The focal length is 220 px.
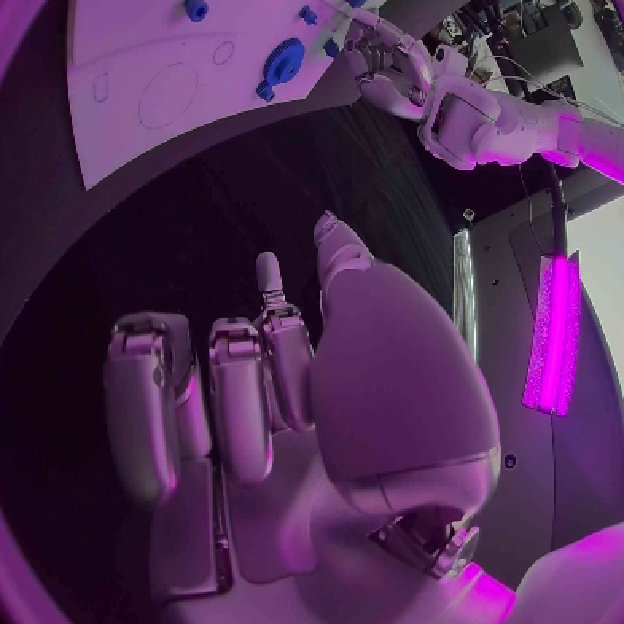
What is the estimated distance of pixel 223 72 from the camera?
0.161 metres

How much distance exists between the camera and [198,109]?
182 mm

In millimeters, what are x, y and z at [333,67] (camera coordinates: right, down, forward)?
(36, -403, 328)

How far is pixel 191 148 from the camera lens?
0.246 meters

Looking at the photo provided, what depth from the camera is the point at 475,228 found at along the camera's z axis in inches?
93.47

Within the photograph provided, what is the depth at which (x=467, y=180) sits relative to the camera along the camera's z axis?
2191mm

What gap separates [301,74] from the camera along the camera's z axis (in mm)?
267

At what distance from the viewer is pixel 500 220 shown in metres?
2.018

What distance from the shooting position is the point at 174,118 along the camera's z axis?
0.166m

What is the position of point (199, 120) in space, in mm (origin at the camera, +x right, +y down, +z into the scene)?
(-141, -183, 200)

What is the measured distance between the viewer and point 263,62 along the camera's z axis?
7.44 inches

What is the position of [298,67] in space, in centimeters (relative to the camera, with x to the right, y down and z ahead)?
(-2.4, -26.1, 21.4)
